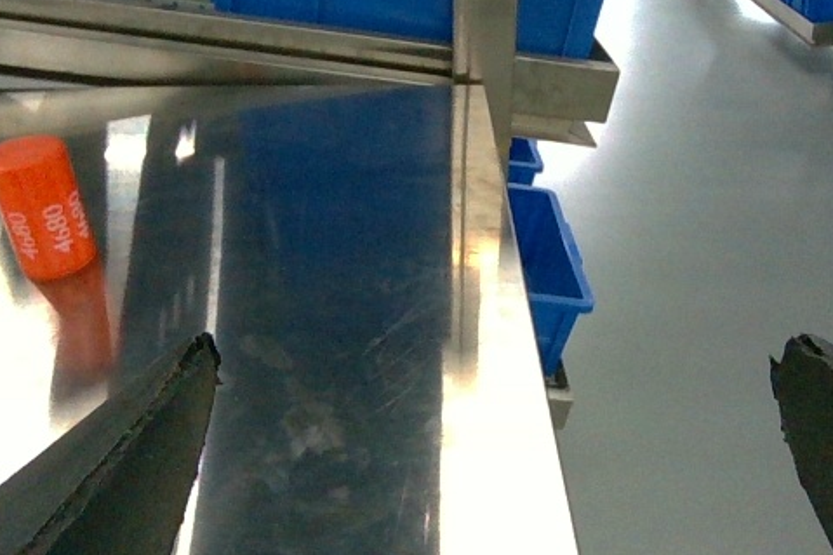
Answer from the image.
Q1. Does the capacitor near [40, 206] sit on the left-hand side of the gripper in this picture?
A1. yes

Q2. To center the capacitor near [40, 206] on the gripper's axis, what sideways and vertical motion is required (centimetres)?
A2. To line the gripper up with the capacitor near [40, 206] in its own frame, it should move 25.3 centimetres to the left and 14.9 centimetres down.

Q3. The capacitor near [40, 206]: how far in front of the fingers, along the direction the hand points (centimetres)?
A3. The axial distance from the jaws to the capacitor near [40, 206] is 28.8 centimetres.

